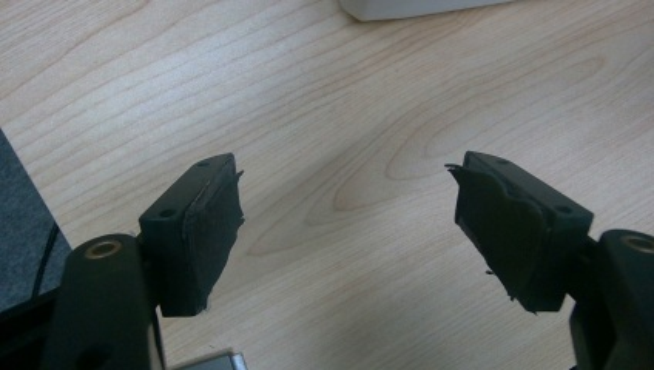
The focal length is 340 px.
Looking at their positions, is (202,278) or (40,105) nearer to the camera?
(202,278)

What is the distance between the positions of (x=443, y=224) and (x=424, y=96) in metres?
0.064

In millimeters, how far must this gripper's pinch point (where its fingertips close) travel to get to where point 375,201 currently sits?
60

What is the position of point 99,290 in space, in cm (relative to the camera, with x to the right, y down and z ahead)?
(-4.1, 1.9, 6.0)

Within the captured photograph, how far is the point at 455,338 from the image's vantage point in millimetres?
167

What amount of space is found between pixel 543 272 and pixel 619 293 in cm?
1.6

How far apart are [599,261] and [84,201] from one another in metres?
0.189

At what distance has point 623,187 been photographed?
0.567 feet

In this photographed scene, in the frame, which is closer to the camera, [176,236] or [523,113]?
[176,236]

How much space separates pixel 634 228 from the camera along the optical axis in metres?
0.174

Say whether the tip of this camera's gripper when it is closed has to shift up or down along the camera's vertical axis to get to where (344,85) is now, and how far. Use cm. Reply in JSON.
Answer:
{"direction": "up", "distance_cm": 4.3}

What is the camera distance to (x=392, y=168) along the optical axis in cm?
16.4

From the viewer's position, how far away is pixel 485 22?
0.166 meters

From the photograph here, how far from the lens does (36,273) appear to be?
29.29 inches

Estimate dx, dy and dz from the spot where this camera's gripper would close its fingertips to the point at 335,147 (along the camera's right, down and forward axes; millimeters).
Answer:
(-1, -14, 54)

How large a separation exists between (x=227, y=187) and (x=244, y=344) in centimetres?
9.7

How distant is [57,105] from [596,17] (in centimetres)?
26.6

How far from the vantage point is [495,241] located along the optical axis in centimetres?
8.9

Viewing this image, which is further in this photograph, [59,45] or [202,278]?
[59,45]

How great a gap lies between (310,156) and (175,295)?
96mm

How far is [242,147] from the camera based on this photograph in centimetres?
15.8

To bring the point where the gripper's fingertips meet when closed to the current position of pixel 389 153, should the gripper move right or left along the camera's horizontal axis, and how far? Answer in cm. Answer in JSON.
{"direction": "right", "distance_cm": 2.6}

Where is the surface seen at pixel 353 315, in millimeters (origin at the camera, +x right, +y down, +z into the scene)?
(13, 63, 163)

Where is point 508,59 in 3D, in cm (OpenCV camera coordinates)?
(9.1, -6.3, 16.7)

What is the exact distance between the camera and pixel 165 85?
155 mm
